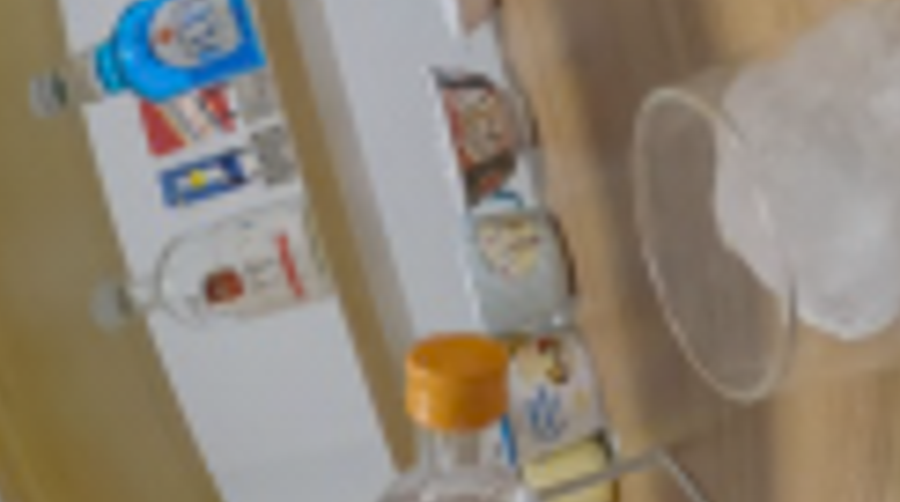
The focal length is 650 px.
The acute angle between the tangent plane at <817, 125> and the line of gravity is 11°.
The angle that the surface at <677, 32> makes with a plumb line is 90°.
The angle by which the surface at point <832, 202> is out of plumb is 7°.
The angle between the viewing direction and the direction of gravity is 87°.
